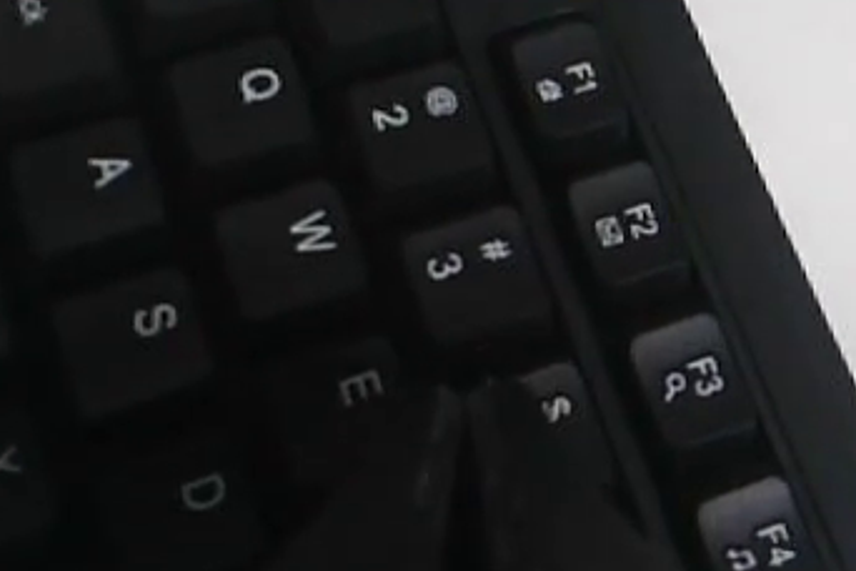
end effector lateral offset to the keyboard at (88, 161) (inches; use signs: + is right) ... -1.6
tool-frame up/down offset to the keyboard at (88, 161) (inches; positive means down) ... -1.1
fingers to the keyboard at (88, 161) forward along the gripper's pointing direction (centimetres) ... 3.2
